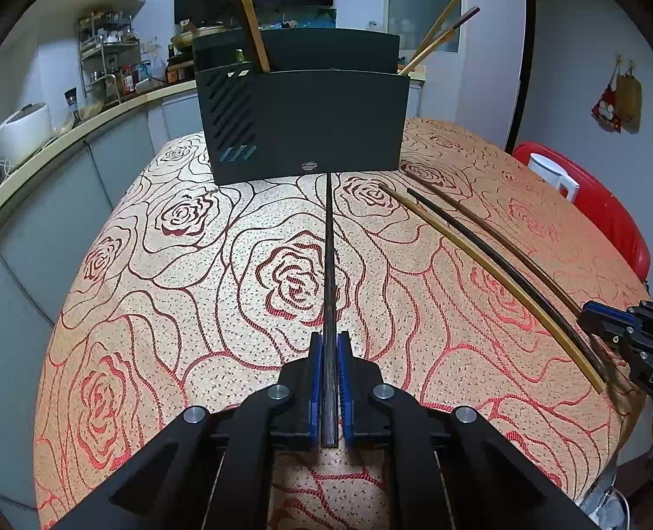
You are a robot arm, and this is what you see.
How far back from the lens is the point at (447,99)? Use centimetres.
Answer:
In this image, the depth of the point at (447,99) is roughly 81.9 cm.
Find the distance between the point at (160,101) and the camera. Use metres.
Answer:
The point at (160,101) lies at roughly 0.788 m from the camera.
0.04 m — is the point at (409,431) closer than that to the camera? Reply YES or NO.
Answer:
NO.
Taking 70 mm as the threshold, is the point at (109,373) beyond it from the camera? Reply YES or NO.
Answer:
YES.
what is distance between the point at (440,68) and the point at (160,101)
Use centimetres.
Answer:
The distance separating the point at (440,68) and the point at (160,101) is roughly 114.8 cm.
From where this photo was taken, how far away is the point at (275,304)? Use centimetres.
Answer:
Looking through the camera, the point at (275,304) is about 15.1 cm away.
